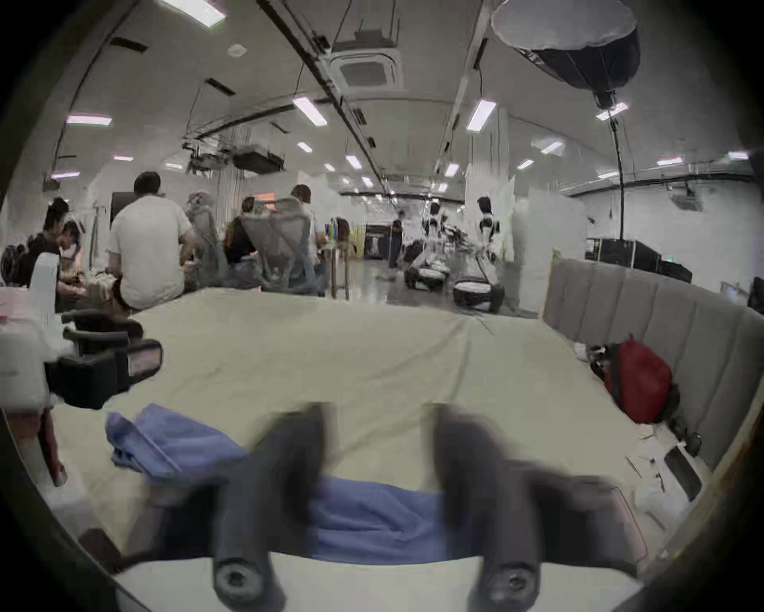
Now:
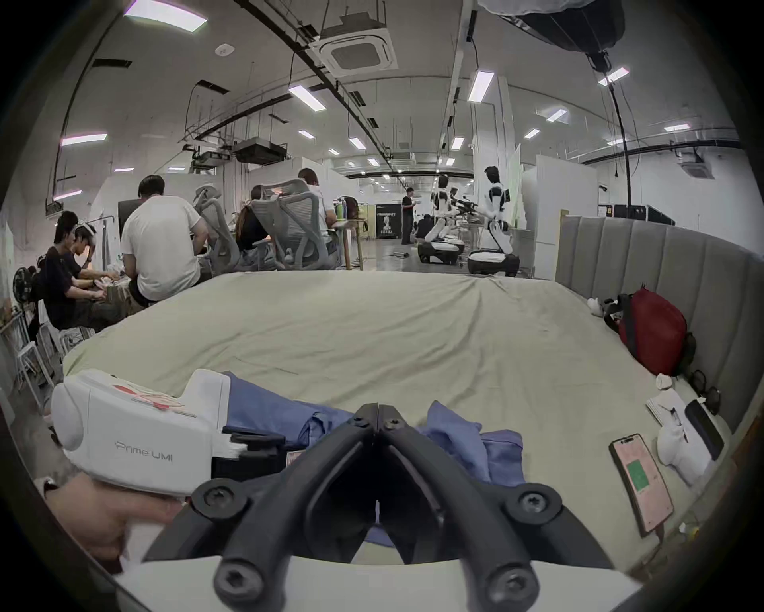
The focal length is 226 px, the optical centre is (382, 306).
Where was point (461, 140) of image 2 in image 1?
[456, 167]
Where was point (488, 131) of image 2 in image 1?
[483, 160]
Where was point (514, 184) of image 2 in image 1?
[504, 215]
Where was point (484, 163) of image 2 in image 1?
[476, 192]
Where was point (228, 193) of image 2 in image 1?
[222, 198]
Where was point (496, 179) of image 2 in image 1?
[487, 210]
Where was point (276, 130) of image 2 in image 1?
[276, 139]
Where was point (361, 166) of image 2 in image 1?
[355, 184]
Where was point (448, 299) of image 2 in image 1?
[436, 343]
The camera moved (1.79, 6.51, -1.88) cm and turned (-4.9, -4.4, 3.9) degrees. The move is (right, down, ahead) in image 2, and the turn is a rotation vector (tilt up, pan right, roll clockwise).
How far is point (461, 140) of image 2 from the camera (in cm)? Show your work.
Same point in image 1: (456, 167)
Lens distortion: too large to triangulate
Estimated depth ≈ 538.0 cm
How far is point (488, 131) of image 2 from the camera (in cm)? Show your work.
Same point in image 1: (483, 160)
Lens distortion: too large to triangulate
Estimated depth ≈ 426.7 cm
